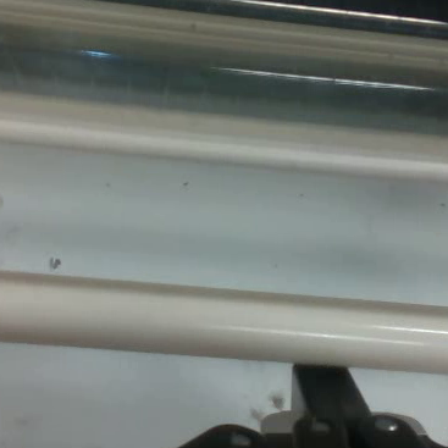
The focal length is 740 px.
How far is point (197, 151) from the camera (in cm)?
17.3
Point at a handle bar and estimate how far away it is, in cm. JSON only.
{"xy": [200, 320], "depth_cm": 18.5}
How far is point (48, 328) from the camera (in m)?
0.182
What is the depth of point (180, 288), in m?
0.193
